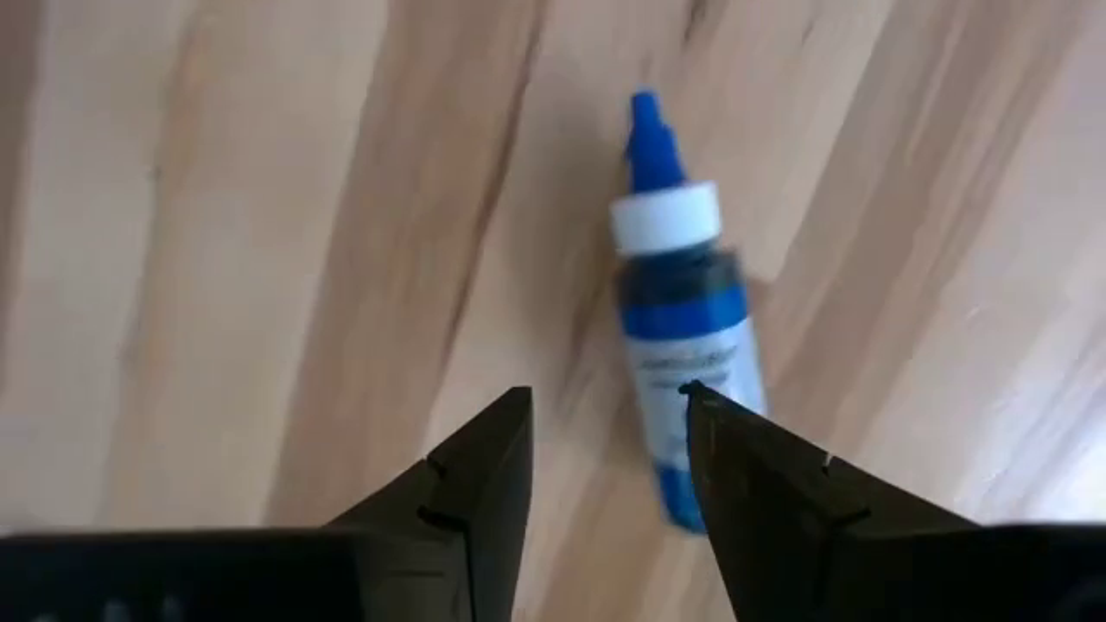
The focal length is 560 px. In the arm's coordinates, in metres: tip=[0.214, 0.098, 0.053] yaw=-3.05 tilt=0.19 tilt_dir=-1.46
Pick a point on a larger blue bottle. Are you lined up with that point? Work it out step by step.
Larger blue bottle: pixel (683, 329)
Going straight down, the gripper lands at: (598, 338)
Gap right in the image ≈ 0.020 m
Gap up in the image ≈ 0.009 m
Image right, in the arm's axes = (cos(yaw), sin(yaw)) = (cos(-3.05), sin(-3.05)) = (-0.996, -0.091)
Image up, in the arm's axes = (-sin(yaw), cos(yaw)) = (0.091, -0.996)
Move = gap right × image right + gap up × image up = 0.020 × (-0.996, -0.091) + 0.009 × (0.091, -0.996) = (-0.019, -0.011) m
Goal = tip + move = (0.214, 0.098) + (-0.019, -0.011) = (0.195, 0.087) m
Distance to move = √((-0.019)² + (-0.011)²) = 0.022 m
Lined up (within 0.02 m)? 0.022 ≥ 0.02, so no
